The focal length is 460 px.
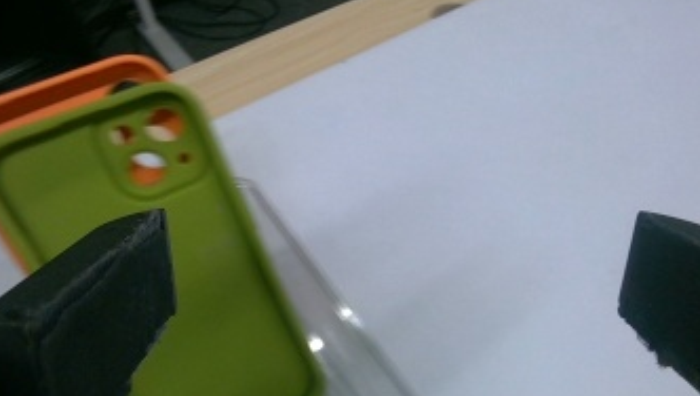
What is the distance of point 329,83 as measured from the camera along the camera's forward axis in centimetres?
35.4

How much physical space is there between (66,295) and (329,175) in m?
0.242

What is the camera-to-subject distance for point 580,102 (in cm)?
34.2

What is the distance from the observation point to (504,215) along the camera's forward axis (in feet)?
0.914

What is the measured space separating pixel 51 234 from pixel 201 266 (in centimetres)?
5.2

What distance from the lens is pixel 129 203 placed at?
6.63 inches

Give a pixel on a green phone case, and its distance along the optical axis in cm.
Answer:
(220,308), 18.8 cm

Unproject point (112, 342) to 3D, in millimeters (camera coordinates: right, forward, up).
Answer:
(-35, 68, -21)

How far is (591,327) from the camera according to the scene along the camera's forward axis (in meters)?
0.236

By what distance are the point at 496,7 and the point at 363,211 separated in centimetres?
26.3

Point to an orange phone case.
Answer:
(24, 106)

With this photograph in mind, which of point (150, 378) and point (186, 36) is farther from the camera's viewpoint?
point (186, 36)

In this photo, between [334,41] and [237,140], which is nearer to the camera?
[237,140]

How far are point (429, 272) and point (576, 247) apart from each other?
90mm

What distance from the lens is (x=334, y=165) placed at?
30.4cm

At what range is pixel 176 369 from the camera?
182mm

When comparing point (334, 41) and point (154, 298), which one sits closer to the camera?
point (154, 298)

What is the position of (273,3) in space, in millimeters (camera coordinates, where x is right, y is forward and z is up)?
(-277, 1650, 705)

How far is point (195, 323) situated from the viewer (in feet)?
0.603
